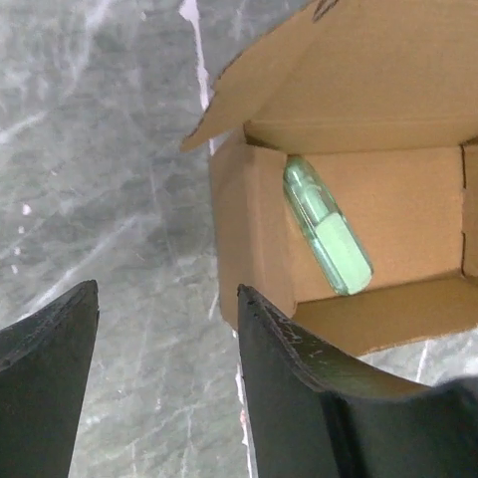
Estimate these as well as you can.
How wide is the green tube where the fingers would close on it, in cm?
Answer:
2.5cm
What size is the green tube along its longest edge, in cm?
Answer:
8.7cm
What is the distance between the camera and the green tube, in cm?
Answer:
24.2cm
